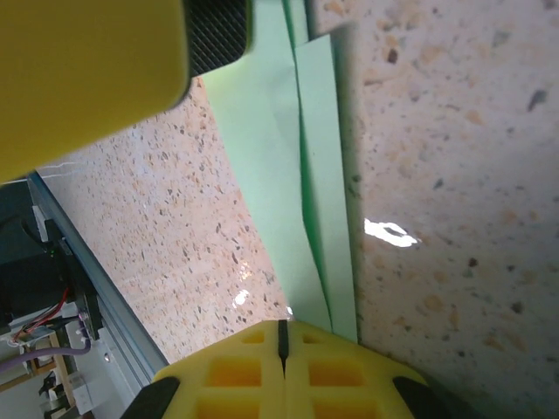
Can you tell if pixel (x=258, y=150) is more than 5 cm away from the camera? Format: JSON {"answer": true}
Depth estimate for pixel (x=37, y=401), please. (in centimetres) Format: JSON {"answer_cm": 210}
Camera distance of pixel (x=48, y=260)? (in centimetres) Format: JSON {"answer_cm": 39}
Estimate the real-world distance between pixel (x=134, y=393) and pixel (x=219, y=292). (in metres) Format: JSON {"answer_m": 0.26}
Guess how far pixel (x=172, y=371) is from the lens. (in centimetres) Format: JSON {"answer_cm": 6}
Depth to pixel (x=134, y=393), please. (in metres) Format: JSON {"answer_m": 0.32}
